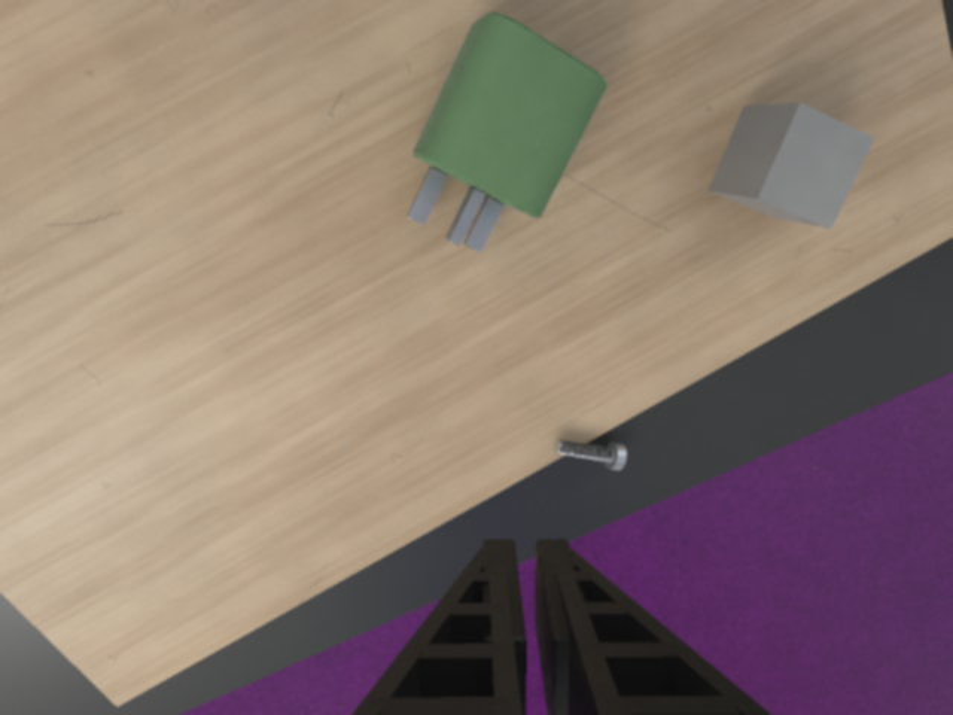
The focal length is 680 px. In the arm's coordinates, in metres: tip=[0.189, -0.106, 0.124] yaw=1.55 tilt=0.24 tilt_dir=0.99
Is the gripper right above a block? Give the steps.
Block: at (791, 163)
Going straight down, the gripper lands at: (432, 371)
Offset right in the image: about 0.119 m
Offset up in the image: about 0.076 m
Image right, in the arm's axes = (cos(yaw), sin(yaw)) = (cos(1.55), sin(1.55)) = (0.021, 1.000)
Image up, in the arm's axes = (-sin(yaw), cos(yaw)) = (-1.000, 0.021)
Move = offset right * image right + offset up * image up = 0.119 * (0.021, 1.000) + 0.076 * (-1.000, 0.021) = (-0.074, 0.121) m
Target = tip + move = (0.189, -0.106) + (-0.074, 0.121) = (0.115, 0.015) m
Length of the move = sqrt((-0.074)^2 + 0.121^2) = 0.142 m
Lined up (within 0.02 m)? 0.142 >= 0.02, so no
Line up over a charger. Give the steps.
Charger: at (504, 125)
Going straight down, the gripper lands at: (432, 371)
Offset right in the image: about 0.018 m
Offset up in the image: about 0.088 m
Image right, in the arm's axes = (cos(yaw), sin(yaw)) = (cos(1.55), sin(1.55)) = (0.021, 1.000)
Image up, in the arm's axes = (-sin(yaw), cos(yaw)) = (-1.000, 0.021)
Move = offset right * image right + offset up * image up = 0.018 * (0.021, 1.000) + 0.088 * (-1.000, 0.021) = (-0.088, 0.020) m
Target = tip + move = (0.189, -0.106) + (-0.088, 0.020) = (0.101, -0.086) m
Length of the move = sqrt((-0.088)^2 + 0.020^2) = 0.090 m
Lined up already (within 0.02 m)? 0.090 >= 0.02, so no
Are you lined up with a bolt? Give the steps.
Bolt: at (594, 452)
Going straight down, the gripper lands at: (432, 371)
Offset right in the image: about 0.065 m
Offset up in the image: about -0.038 m
Image right, in the arm's axes = (cos(yaw), sin(yaw)) = (cos(1.55), sin(1.55)) = (0.021, 1.000)
Image up, in the arm's axes = (-sin(yaw), cos(yaw)) = (-1.000, 0.021)
Move = offset right * image right + offset up * image up = 0.065 * (0.021, 1.000) + (-0.038) * (-1.000, 0.021) = (0.039, 0.064) m
Target = tip + move = (0.189, -0.106) + (0.039, 0.064) = (0.228, -0.042) m
Length of the move = sqrt(0.039^2 + 0.064^2) = 0.075 m
Lined up (within 0.02 m)? 0.075 >= 0.02, so no
